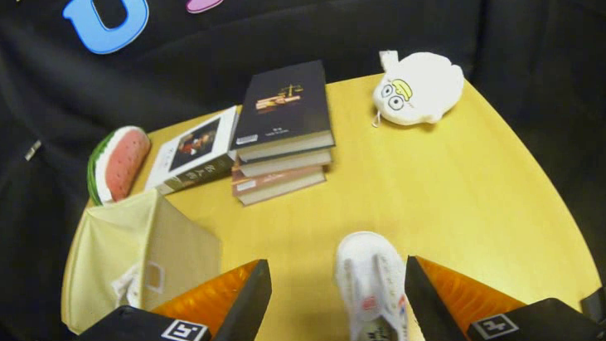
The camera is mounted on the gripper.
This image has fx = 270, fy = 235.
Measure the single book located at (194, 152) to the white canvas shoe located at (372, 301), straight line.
Roughly 18.3 in in a straight line.
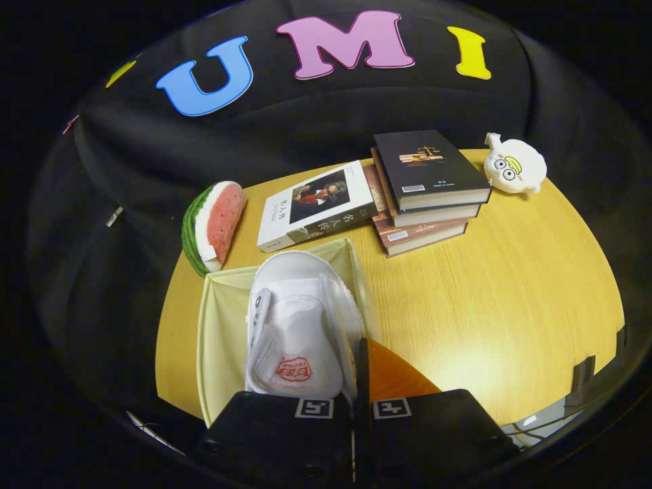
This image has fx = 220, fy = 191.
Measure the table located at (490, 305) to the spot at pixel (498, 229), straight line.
Roughly 7.4 in in a straight line.
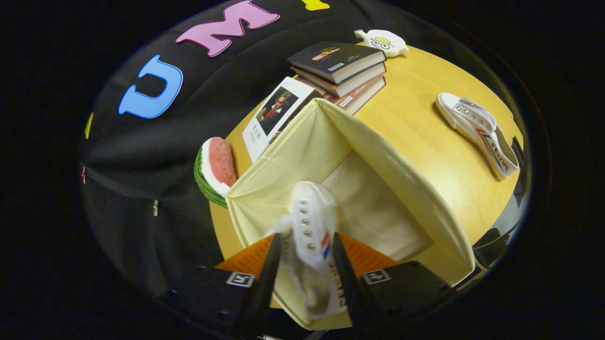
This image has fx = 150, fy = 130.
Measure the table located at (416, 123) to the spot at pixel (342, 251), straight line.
Roughly 12.5 in in a straight line.
